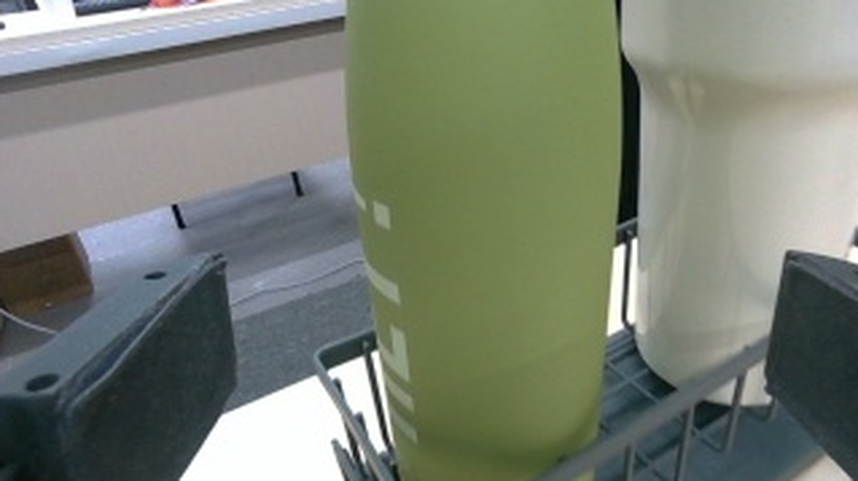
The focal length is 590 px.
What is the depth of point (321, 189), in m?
2.187
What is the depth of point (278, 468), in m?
0.298
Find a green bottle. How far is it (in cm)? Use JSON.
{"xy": [485, 71], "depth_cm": 11.4}
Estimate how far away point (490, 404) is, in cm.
15.3
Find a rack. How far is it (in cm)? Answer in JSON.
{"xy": [706, 460], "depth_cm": 25.3}
